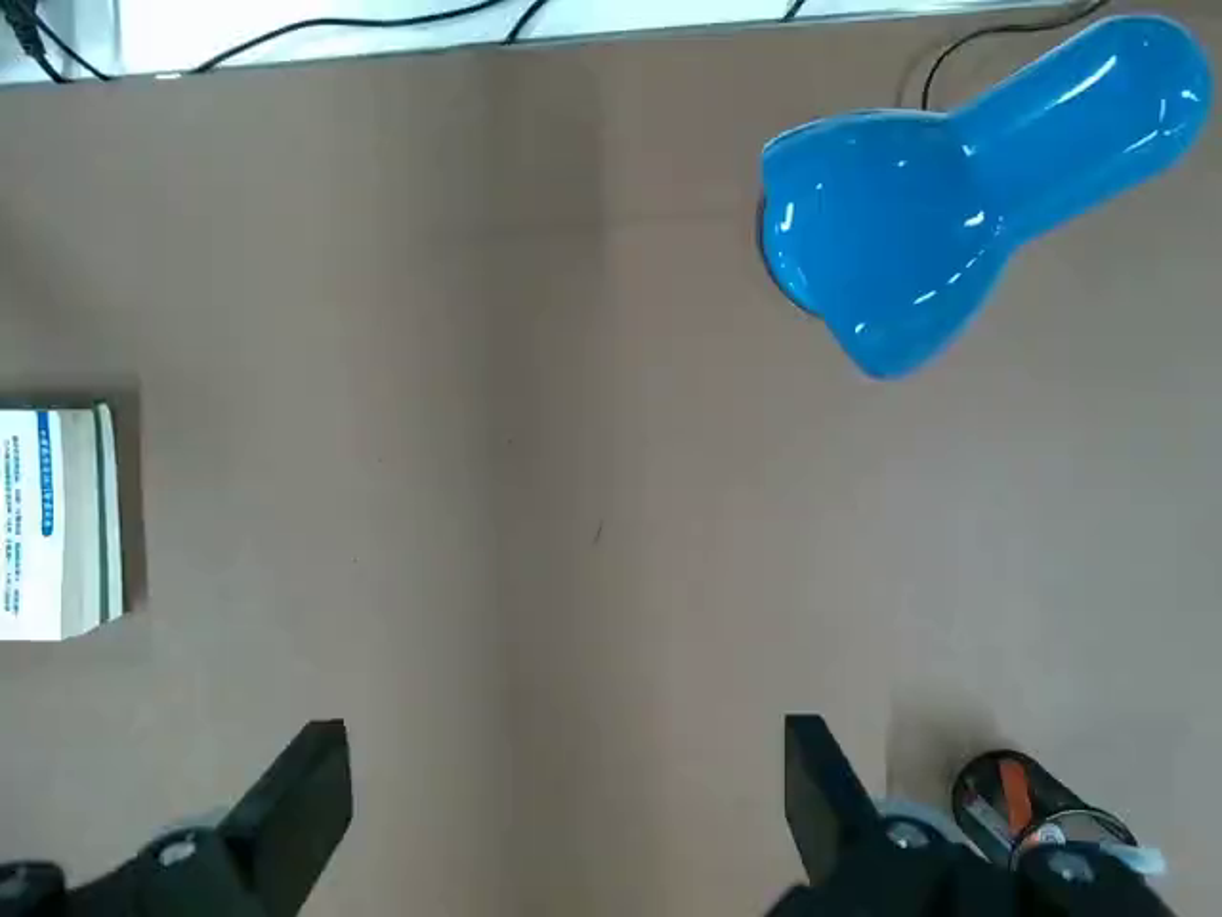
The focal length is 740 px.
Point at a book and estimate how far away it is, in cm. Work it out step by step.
Position in the image: (62, 553)
Edges: (62, 409), (62, 639)
Span in the image = 639 - 409 = 230 px
Actual span ≈ 16.7 cm
Distance = focal length × actual span / span in the image = 740 × 16.7 / 230 = 53.7 cm
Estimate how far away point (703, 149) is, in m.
0.562
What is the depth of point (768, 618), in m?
0.579
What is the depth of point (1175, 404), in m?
0.567
